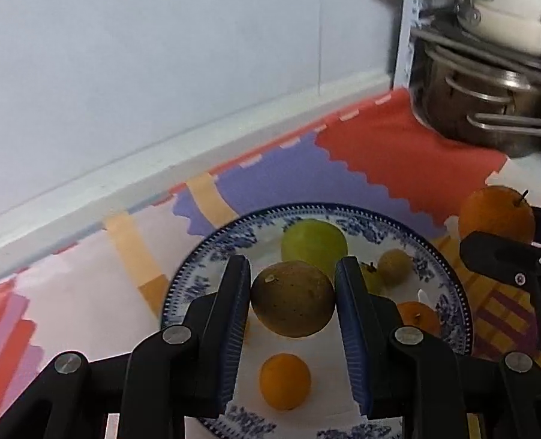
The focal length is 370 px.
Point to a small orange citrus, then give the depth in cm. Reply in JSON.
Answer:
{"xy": [285, 381], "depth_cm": 19.9}

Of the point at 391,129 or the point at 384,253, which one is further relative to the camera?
the point at 391,129

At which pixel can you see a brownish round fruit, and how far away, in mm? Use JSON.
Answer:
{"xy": [294, 298], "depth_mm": 113}

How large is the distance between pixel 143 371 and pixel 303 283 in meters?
0.06

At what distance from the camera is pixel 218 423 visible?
7.66 inches

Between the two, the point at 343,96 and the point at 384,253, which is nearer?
the point at 384,253

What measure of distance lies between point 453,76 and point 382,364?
1.285 ft

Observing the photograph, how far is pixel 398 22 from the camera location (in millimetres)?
427

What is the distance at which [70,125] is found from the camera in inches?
10.23

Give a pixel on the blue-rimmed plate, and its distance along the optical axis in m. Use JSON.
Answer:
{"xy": [441, 294], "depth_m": 0.252}

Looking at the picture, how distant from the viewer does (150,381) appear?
0.07m

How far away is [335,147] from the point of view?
1.322ft

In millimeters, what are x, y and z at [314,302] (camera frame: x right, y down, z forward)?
(13, 26, 113)

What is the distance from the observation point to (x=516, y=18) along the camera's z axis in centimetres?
29.0

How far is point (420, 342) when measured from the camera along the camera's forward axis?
7.4cm

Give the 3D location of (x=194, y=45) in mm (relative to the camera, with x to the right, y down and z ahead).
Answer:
(-68, -148, 288)

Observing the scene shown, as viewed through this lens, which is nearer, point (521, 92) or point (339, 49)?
point (521, 92)

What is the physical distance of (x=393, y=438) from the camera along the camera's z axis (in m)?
0.18

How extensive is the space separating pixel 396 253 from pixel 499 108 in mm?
224

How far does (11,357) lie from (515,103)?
1.783 ft

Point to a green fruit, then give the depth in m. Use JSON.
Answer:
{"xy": [315, 246], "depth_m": 0.253}
